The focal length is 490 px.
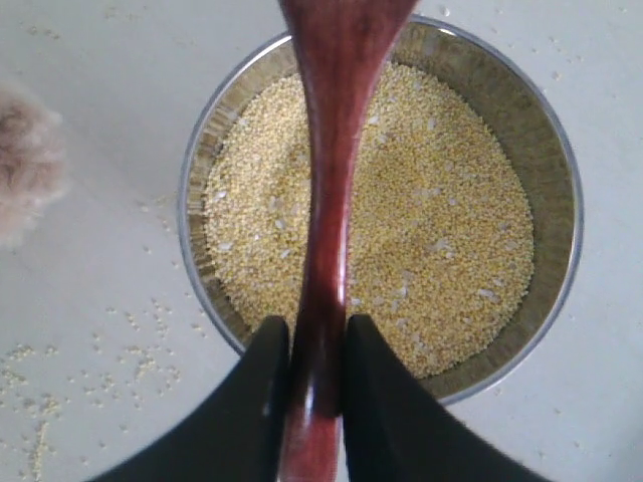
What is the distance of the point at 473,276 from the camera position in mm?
185

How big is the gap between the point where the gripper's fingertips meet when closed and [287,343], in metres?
0.021

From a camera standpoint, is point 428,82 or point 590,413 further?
point 590,413

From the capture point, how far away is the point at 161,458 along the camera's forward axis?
0.208 ft

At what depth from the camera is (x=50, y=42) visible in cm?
23.7

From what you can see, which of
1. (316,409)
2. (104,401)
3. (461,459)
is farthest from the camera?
(104,401)

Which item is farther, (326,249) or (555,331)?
(555,331)

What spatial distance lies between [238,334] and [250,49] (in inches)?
5.53

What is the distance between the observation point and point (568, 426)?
22.2 cm

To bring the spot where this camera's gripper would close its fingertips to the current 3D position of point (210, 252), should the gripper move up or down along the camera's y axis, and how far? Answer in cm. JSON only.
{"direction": "up", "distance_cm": 2.0}

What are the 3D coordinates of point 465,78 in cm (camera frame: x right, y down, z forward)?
(5.4, -5.2, 18.5)

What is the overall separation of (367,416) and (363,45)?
72 mm

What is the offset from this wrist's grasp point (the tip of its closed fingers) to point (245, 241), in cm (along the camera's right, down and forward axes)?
(-2.7, -2.4, 6.5)

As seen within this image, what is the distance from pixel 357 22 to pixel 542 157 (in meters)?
0.104

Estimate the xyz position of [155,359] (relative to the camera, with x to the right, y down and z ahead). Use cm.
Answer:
(-7.2, 6.2, 22.0)

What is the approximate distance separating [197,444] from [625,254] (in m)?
0.230

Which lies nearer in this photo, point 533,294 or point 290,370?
point 290,370

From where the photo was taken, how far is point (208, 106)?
176 mm

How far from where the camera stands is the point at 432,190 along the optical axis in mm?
194

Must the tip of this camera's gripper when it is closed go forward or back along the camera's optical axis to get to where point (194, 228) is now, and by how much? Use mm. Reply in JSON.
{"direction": "forward", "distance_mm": 57}

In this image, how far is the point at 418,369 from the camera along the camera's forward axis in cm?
17.6

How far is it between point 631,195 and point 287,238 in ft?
0.552

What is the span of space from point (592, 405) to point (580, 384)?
1.0 cm

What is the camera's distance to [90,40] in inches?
9.35

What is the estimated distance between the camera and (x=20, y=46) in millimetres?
236

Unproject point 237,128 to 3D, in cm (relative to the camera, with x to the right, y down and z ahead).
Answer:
(-3.1, -3.5, 18.7)

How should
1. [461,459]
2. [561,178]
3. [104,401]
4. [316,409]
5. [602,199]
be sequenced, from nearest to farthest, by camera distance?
[461,459] → [316,409] → [561,178] → [104,401] → [602,199]
